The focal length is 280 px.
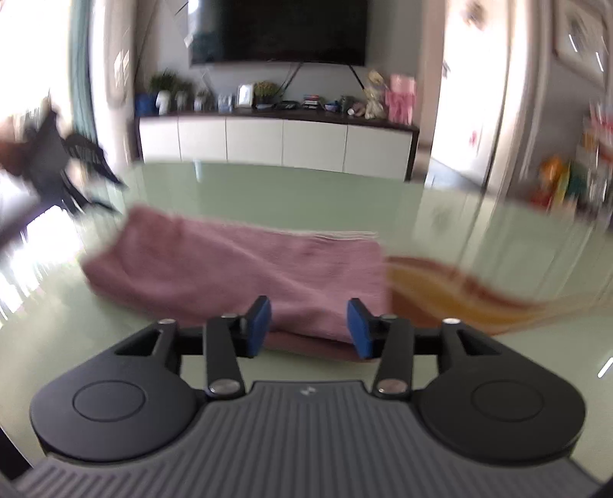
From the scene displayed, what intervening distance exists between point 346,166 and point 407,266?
1394 mm

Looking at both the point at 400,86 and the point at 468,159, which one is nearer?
the point at 400,86

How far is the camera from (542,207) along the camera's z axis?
1.530 meters

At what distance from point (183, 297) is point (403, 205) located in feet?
1.209

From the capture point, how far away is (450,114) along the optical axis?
7.179 feet

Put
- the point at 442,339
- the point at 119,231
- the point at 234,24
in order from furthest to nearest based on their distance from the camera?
the point at 234,24 > the point at 119,231 > the point at 442,339

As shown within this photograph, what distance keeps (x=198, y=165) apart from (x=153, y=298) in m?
0.428

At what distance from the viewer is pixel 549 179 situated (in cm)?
144.5

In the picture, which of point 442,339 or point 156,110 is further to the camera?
point 156,110

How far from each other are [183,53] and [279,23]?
2.613 ft

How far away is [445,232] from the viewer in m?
0.398

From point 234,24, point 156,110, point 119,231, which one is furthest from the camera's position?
point 156,110

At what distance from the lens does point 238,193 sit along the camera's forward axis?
0.471 metres

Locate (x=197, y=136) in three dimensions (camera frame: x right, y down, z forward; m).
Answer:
(-0.734, -0.688, 1.699)

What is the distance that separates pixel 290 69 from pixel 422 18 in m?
0.955

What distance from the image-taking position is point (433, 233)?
390 millimetres

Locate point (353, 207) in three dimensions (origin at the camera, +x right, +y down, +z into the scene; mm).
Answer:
(70, -52, 446)

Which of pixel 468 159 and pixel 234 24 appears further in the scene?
pixel 468 159

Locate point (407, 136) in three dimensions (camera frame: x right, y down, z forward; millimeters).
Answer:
(552, -581, 1459)

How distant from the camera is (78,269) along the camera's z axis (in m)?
0.276

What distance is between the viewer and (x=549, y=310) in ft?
0.821

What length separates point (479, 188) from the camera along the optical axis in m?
1.997

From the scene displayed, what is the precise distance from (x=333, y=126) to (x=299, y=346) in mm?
1497
